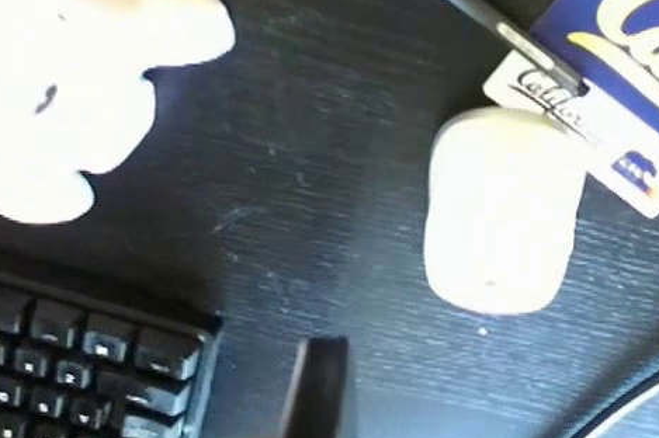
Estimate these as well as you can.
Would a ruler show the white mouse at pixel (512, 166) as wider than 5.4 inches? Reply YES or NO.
NO.

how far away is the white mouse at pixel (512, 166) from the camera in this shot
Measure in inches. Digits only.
15.9

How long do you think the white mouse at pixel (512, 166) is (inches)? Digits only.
3.5

